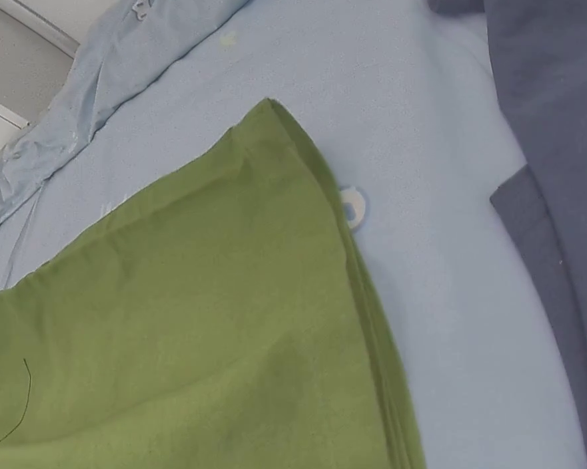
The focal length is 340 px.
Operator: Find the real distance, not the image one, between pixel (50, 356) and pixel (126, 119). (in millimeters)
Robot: 333 millimeters.
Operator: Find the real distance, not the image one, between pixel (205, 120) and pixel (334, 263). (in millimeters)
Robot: 205 millimeters.
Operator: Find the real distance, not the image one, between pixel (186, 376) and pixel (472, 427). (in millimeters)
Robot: 128 millimeters.
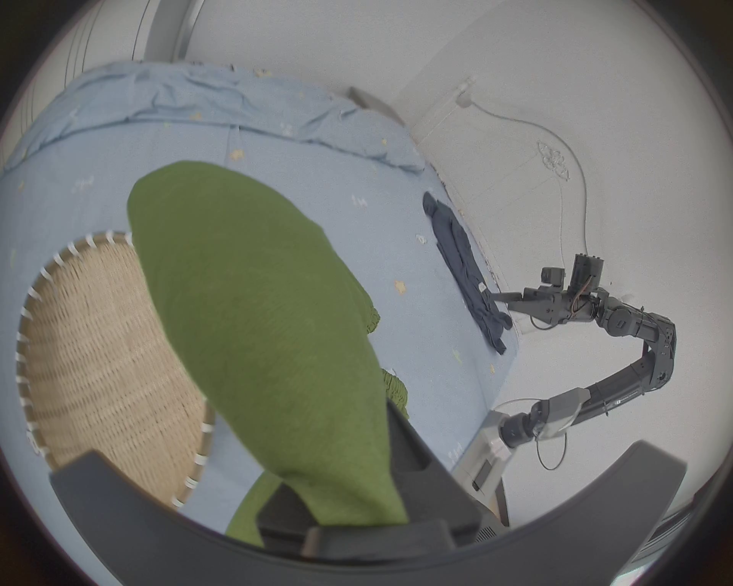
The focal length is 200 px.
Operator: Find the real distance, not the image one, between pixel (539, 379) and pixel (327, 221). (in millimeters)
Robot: 926 millimeters.
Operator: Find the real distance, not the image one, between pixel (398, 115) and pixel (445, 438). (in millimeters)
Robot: 1946 millimeters.
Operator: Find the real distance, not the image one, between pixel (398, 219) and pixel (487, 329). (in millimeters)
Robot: 466 millimeters.
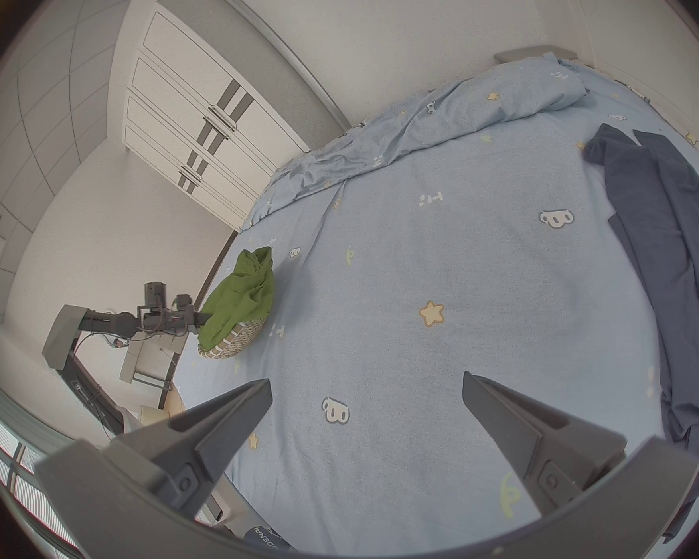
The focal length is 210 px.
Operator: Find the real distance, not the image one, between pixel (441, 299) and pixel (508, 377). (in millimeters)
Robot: 132 millimeters.
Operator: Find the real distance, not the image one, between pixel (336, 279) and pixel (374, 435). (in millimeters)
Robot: 284 millimeters.
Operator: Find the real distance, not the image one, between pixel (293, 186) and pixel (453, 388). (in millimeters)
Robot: 887 millimeters.
